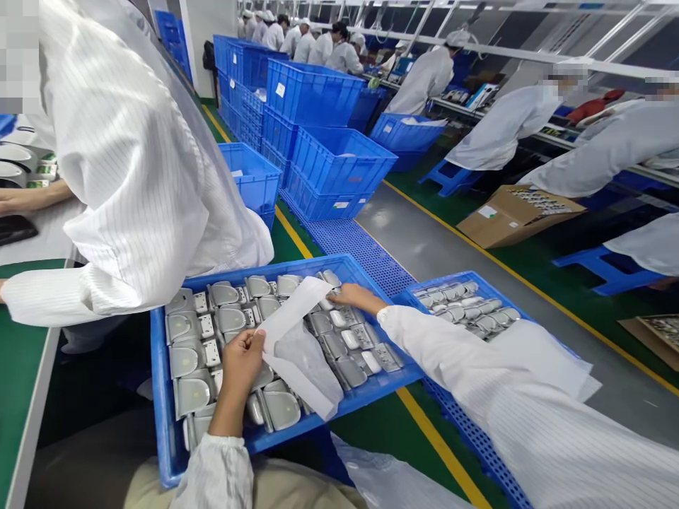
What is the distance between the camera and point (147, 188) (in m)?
0.177

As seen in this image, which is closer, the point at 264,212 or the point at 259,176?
the point at 259,176

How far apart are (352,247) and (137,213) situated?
4.495 ft

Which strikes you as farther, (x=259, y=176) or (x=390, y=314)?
(x=259, y=176)

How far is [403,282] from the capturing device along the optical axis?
1352 mm

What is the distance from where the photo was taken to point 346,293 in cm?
59.4

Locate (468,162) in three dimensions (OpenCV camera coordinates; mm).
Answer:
(1213, -1197, 2560)

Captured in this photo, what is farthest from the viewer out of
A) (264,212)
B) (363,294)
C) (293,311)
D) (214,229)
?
(264,212)

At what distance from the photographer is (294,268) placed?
618mm

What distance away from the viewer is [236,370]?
0.327m

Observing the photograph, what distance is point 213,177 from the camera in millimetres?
274

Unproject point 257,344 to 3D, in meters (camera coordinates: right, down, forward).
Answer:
(-0.149, 0.218, 0.380)

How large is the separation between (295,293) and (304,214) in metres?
1.203

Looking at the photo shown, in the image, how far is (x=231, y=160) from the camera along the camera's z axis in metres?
1.135

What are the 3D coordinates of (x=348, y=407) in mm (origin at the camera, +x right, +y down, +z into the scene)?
(14, 352, 393)

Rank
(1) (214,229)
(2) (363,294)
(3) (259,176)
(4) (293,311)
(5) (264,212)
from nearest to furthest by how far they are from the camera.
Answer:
(1) (214,229)
(4) (293,311)
(2) (363,294)
(3) (259,176)
(5) (264,212)

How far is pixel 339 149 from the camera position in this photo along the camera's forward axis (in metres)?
1.613

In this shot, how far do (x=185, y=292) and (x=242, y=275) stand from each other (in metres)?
0.144

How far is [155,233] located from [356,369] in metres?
0.552

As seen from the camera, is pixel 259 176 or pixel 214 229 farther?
pixel 259 176

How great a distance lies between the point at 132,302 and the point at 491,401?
43.4 cm

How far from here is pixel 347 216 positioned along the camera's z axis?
1707mm

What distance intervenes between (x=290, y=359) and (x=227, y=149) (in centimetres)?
129.3
